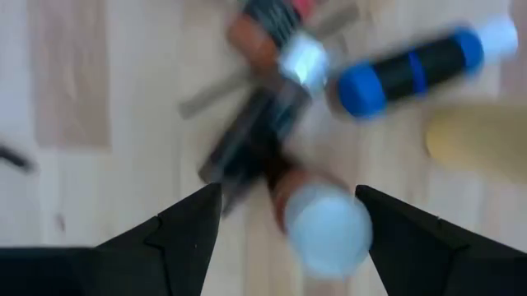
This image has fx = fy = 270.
Query: If the rule is 'grab the white cap at x=328, y=222 unless it is farther from the camera than the black label at x=275, y=13', should the white cap at x=328, y=222 be grabbed?
Result: yes
Query: If you convert top-origin pixel y to y-up coordinates using y' = height - y, which has the larger y', the black label at x=275, y=13 or the white cap at x=328, y=222?
Result: the black label
